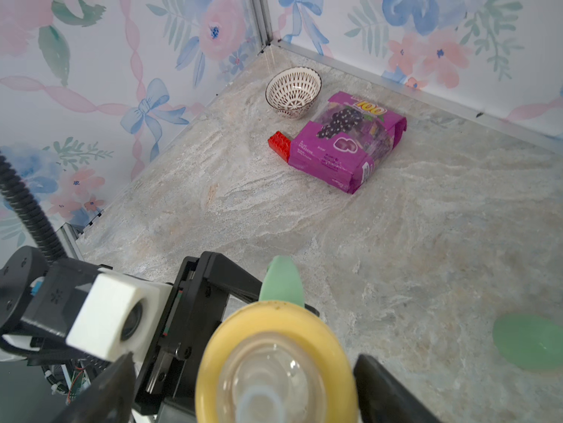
jaw alignment to the purple packet - right by 0.155 meters, up by 0.016 meters
the mint-green dome cap left-right offset from the jaws - right by 0.324 meters
remaining stroke from the fingertips to the purple packet - 0.369 meters
gripper advance to level with the mint-green dome cap - 0.144 meters
